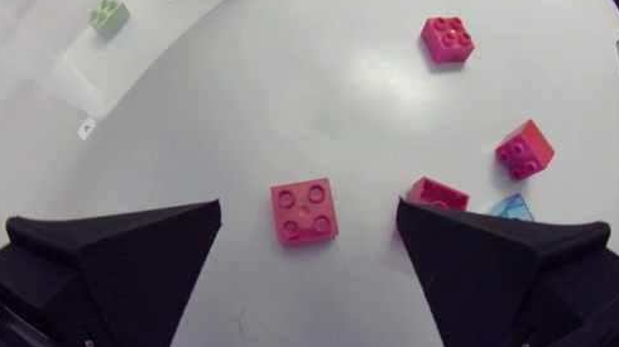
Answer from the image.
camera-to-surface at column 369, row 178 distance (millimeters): 173
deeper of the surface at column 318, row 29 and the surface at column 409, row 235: surface at column 318, row 29
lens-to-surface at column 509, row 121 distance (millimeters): 182
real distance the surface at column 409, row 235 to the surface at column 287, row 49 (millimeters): 160
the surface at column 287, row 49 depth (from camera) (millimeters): 197
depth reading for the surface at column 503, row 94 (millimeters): 188
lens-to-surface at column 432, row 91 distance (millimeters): 188
